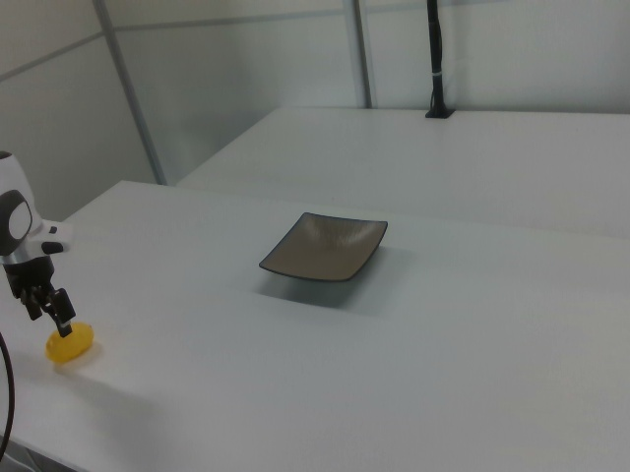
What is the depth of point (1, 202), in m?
0.879
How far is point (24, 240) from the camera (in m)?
0.972
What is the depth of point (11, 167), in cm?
92.6
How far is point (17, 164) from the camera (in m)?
0.944
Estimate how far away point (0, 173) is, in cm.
90.6
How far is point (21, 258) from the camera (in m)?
0.983
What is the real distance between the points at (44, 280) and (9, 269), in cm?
5.8
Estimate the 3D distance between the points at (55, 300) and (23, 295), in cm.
9.6
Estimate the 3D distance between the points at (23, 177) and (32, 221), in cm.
7.5
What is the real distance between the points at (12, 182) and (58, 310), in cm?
23.8
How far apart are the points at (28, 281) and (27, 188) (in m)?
0.165
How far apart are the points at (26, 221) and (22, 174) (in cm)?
8.6
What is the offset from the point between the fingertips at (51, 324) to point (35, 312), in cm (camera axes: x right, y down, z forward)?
-3.7, -2.2, 1.6
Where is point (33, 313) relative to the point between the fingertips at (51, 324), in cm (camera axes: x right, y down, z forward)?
-3.9, -2.0, 1.3
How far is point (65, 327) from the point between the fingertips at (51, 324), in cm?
6.0
